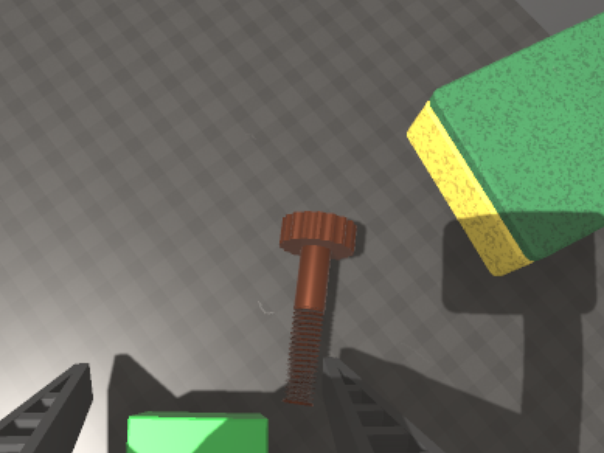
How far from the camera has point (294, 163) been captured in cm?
19.7

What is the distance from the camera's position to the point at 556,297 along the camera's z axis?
0.640 feet

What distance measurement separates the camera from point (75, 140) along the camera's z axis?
18.9 cm

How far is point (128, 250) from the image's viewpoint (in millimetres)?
180

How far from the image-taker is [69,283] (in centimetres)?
17.4

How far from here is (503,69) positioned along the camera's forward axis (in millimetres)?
184

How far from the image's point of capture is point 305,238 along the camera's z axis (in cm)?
16.5

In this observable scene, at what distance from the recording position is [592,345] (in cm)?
19.2
